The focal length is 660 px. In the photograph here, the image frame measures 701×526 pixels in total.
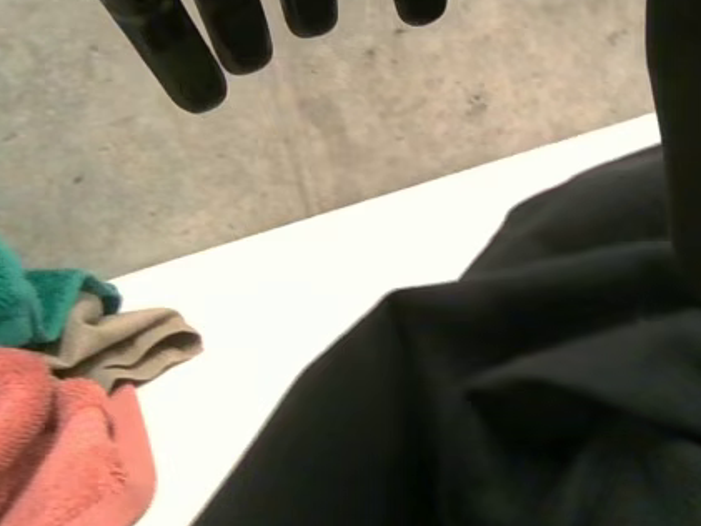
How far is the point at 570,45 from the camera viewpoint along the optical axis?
0.751 metres

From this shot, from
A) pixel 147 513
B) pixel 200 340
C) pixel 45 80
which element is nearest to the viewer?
pixel 147 513

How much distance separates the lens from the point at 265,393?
35.0 centimetres

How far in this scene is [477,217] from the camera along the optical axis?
22.46 inches

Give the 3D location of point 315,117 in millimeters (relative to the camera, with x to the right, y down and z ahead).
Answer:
(-36, -152, 680)

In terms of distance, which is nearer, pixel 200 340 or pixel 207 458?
pixel 207 458

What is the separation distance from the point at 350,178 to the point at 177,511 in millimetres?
481

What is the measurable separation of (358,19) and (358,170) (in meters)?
0.159

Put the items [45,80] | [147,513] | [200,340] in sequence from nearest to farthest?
[147,513]
[200,340]
[45,80]

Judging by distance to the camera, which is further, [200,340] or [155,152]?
[155,152]

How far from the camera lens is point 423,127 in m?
0.723

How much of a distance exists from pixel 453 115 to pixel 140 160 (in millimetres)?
336

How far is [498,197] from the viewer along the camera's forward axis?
24.18 inches

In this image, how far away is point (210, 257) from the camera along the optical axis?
63.5 cm

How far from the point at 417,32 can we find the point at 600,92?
0.849ft

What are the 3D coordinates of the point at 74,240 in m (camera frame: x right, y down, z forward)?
(-0.255, -0.022, 0.635)

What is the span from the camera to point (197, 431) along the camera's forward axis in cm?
32.8

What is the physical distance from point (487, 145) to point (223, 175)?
304 millimetres

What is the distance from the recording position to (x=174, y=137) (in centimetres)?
63.5

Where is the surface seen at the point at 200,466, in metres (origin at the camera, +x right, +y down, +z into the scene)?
(-0.064, 0.089, 0.299)

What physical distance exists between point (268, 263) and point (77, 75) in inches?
9.40

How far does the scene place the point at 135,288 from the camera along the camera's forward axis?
23.90 inches

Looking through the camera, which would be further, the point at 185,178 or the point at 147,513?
the point at 185,178
